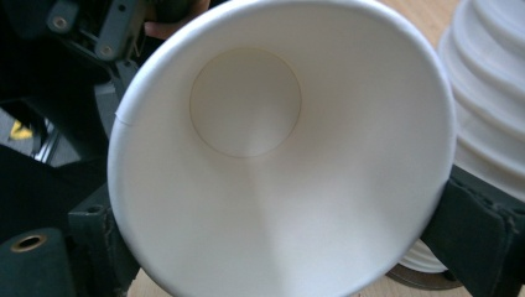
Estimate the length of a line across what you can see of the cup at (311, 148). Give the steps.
Actual size ≈ 8.3 cm
Edges: (109, 148), (453, 148)
Size in the image = 453 - 109 = 344 px
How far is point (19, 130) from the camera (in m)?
1.111
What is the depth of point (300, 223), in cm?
9.5
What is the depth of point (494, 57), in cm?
7.9
